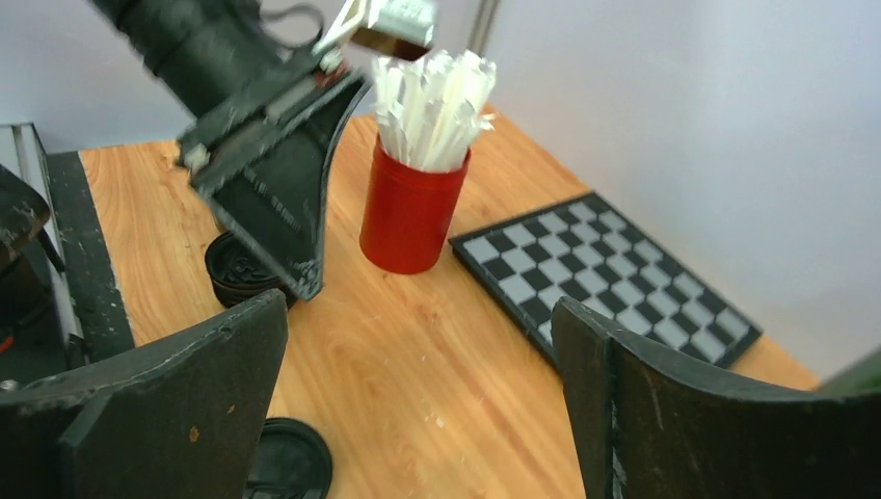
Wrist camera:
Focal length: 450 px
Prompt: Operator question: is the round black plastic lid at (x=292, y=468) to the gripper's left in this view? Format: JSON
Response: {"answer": true}

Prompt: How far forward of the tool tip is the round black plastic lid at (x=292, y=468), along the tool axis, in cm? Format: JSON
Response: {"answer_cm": 1.0}

